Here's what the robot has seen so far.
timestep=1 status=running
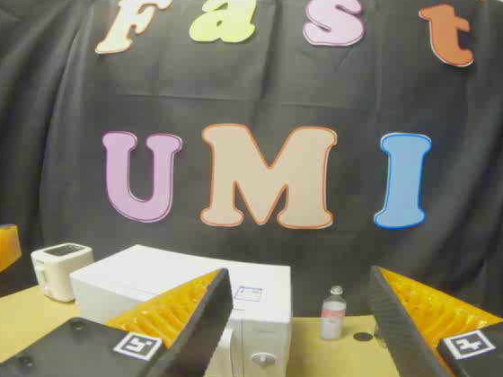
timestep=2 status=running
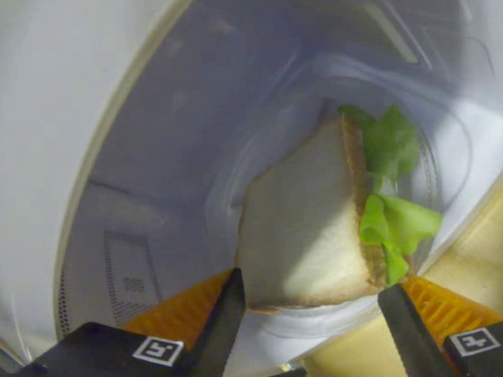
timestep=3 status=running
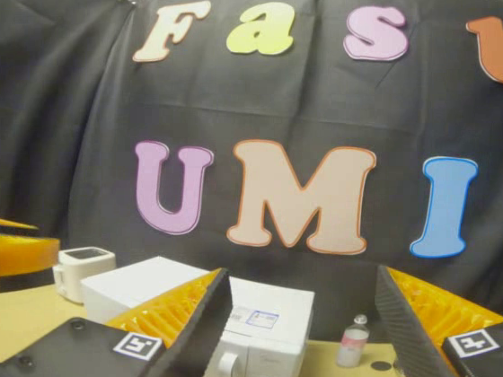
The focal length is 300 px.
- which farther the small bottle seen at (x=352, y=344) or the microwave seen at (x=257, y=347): the small bottle
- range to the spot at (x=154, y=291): 52.4 cm
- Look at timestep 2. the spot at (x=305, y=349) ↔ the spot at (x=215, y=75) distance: 28.8 cm
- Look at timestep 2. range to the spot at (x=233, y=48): 24.4 cm
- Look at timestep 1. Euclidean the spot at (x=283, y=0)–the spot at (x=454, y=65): 60.1 cm
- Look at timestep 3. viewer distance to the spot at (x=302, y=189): 71.4 cm
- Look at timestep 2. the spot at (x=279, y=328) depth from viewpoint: 20.6 cm
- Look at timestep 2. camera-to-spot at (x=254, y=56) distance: 25.6 cm
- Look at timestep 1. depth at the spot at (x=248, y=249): 80.8 cm
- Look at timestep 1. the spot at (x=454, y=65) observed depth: 62.2 cm
